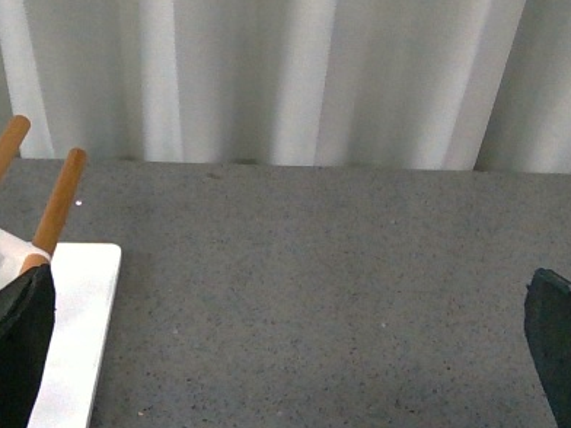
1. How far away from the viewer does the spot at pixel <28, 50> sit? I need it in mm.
540
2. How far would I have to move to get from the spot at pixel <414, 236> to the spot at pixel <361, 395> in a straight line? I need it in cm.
20
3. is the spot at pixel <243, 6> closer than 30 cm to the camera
No
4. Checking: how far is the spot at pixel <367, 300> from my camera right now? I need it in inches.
20
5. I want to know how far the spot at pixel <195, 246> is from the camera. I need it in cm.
54
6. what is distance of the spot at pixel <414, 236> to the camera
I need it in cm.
58
